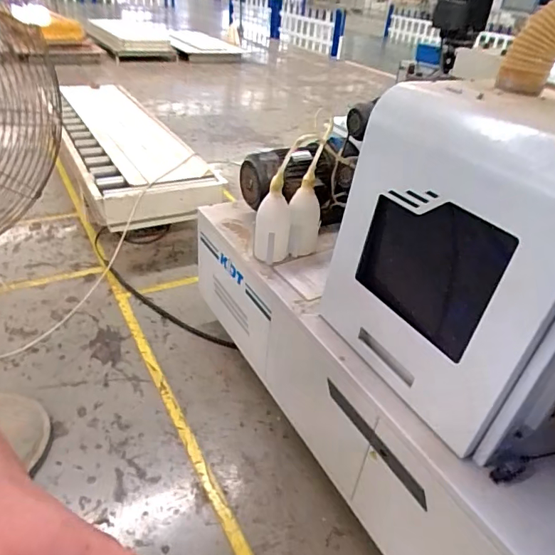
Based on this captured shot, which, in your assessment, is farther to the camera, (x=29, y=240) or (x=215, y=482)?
(x=29, y=240)

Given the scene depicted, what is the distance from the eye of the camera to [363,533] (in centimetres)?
136.2

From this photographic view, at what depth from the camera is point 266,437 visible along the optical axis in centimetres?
163.6

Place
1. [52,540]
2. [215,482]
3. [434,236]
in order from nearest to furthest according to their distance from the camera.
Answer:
[52,540] → [434,236] → [215,482]

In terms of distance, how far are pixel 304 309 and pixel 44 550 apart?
1190mm

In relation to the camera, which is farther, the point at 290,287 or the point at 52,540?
the point at 290,287

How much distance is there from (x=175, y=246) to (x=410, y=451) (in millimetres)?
1882

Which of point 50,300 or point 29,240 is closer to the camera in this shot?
point 50,300

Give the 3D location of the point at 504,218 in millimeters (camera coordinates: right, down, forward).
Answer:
(413, -108, 824)

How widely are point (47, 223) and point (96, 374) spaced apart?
123.8cm

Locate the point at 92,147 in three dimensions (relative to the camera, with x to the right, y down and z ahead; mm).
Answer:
(-1075, -753, 2617)

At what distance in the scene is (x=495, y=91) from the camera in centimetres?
101.7

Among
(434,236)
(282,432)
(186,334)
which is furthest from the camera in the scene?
(186,334)

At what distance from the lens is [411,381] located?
3.512ft

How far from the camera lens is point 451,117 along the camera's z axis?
100.8 centimetres

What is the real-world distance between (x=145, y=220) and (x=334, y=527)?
1654mm

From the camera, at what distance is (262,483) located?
4.885 feet

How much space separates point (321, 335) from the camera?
4.137 ft

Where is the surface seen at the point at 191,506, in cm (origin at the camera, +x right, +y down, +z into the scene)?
(-26.8, 71.5, 141.1)

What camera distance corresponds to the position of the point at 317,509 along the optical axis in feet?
4.653

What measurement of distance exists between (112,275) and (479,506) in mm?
1897

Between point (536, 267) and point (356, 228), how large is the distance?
498mm

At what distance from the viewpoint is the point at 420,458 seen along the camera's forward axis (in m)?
1.010
